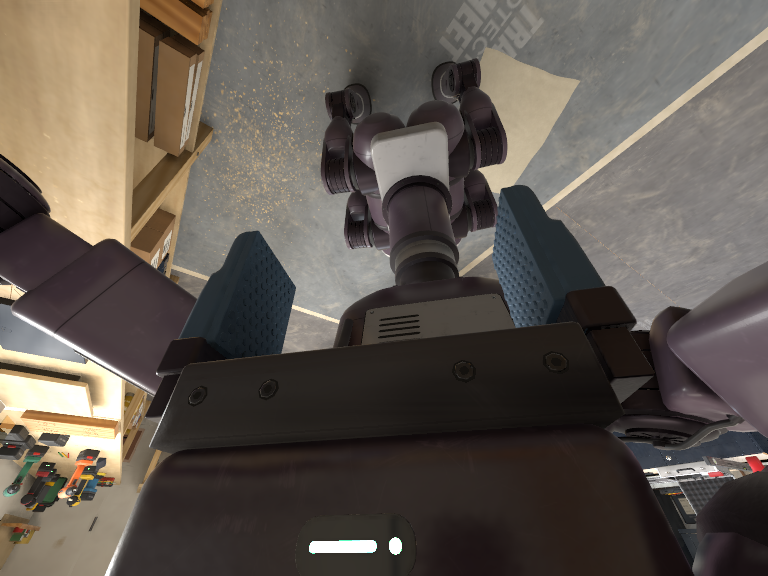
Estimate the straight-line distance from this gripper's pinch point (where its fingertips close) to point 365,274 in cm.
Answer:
181.8

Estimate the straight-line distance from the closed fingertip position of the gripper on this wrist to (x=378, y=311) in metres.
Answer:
0.329

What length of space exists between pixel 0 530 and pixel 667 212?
209.86 inches

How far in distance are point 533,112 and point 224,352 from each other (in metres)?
1.486

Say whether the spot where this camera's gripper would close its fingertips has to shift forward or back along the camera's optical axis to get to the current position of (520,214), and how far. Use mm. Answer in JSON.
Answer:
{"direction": "back", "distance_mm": 32}

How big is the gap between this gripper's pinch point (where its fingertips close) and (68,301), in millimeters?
333

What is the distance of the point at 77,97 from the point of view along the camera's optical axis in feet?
1.332

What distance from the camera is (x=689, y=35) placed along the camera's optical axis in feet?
3.381

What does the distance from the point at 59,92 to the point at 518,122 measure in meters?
1.365

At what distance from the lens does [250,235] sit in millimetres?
120

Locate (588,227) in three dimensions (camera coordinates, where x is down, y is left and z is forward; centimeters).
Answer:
(-33.7, -114.1, 167.1)

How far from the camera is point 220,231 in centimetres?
165.5

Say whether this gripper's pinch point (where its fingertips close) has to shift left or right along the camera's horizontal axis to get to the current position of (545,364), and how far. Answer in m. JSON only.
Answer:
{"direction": "right", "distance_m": 0.033}

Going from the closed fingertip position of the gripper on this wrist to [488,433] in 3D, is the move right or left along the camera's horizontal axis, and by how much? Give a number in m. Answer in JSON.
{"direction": "right", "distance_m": 0.020}

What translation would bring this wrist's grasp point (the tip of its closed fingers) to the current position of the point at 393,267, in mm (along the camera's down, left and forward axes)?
(-31, -24, 591)

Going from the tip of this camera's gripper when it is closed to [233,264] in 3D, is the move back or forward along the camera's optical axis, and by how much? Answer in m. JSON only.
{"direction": "back", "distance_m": 0.020}

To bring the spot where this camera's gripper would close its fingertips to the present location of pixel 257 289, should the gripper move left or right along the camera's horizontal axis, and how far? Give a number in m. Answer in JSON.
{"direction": "left", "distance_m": 0.048}

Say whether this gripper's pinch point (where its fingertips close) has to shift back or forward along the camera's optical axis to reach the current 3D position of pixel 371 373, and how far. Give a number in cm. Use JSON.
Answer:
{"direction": "back", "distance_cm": 6.5}

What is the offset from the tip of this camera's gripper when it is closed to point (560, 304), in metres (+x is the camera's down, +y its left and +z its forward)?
(0.023, -0.046, -0.053)

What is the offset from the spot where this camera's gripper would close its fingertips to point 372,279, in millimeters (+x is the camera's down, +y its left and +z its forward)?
(-38, 75, 1851)
